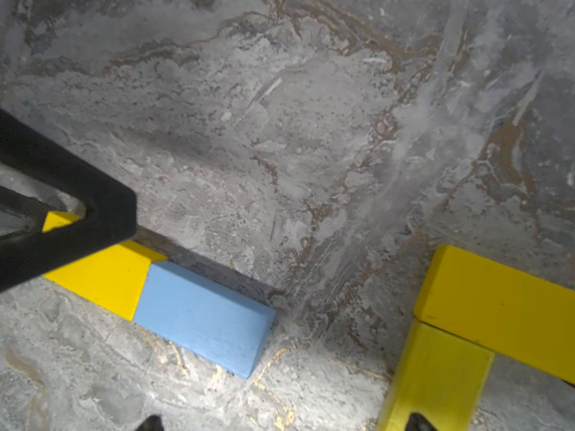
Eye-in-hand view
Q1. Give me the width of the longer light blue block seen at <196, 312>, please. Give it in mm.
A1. The longer light blue block seen at <196, 312>: about 30 mm.

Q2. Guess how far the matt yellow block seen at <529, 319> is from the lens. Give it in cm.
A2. 12.2 cm from the camera.

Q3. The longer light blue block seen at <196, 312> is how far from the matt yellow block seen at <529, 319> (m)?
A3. Straight line: 0.134 m.

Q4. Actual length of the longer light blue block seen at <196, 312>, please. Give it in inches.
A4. Maybe 2.4 in.

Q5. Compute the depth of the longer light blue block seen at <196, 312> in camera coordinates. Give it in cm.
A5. Roughly 14.6 cm.

